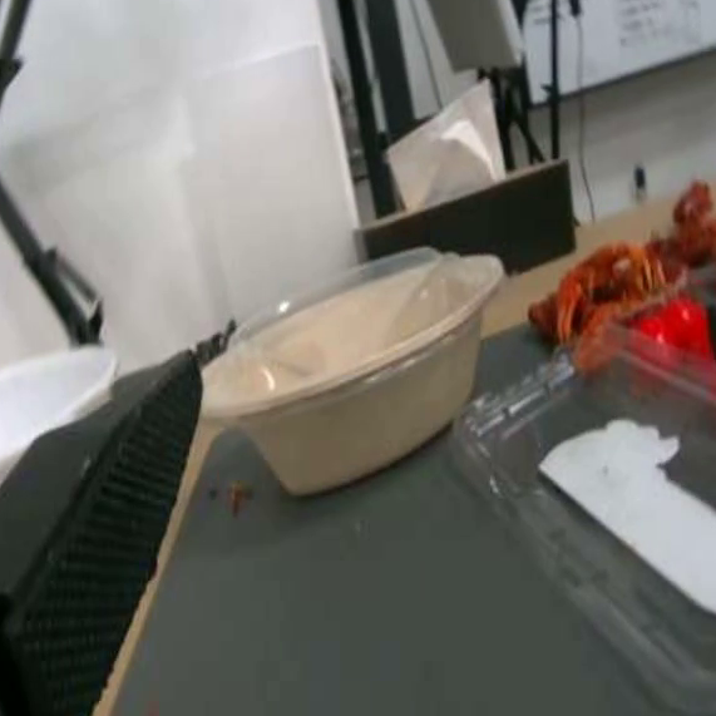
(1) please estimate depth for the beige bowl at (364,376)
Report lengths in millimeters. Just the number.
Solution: 319
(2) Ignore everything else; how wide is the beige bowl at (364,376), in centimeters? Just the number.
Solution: 15.0
